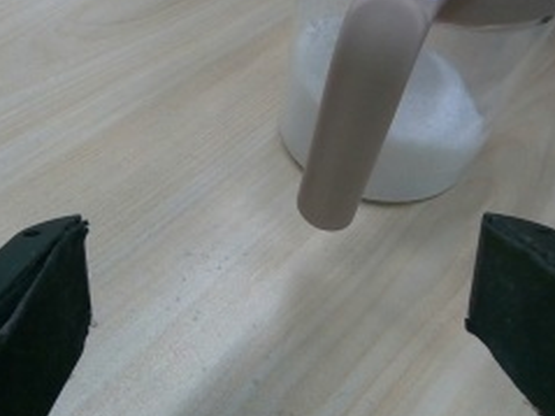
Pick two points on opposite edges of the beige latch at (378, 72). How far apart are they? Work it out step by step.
Actual size ≈ 1.8 cm
Edge pixels: (332, 54), (406, 83)
Apparent size = √((406 - 332)² + (83 - 54)²) = 79 px
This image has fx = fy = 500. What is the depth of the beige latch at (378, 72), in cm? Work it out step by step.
Distance from the camera = focal length · actual size / apparent size = 500 · 1.8 / 79 = 11.4 cm
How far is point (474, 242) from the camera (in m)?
0.176
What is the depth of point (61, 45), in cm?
23.5
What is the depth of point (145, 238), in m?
0.169
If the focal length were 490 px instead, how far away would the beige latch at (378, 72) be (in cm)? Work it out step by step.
Distance from the camera = focal length · actual size / apparent size = 490 · 1.8 / 79 = 11.2 cm
